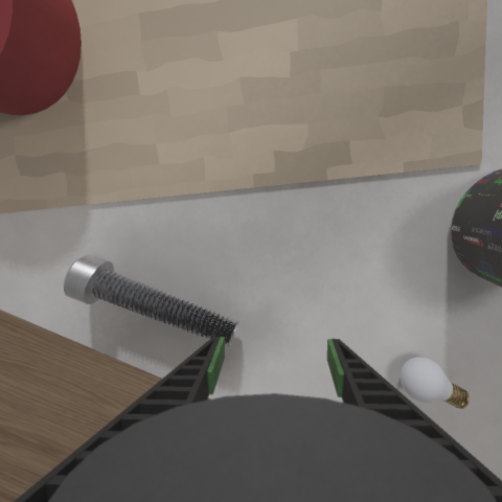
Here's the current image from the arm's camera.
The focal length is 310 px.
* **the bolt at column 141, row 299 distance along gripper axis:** 0.062 m
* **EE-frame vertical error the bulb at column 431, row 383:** 0.052 m down
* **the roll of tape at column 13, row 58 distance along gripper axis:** 0.043 m
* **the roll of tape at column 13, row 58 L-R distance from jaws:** 0.133 m left
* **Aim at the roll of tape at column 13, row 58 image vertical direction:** up
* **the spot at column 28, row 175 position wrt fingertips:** 0.169 m left, then 0.079 m up, then 0.086 m forward
